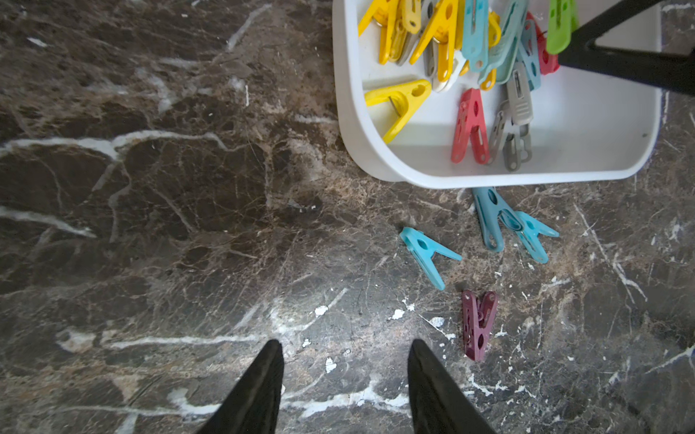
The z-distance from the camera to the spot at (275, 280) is 16.5 centimeters.
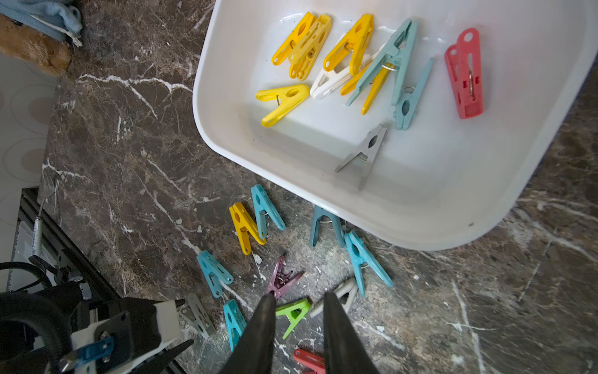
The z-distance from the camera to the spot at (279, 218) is 23.0 centimeters.
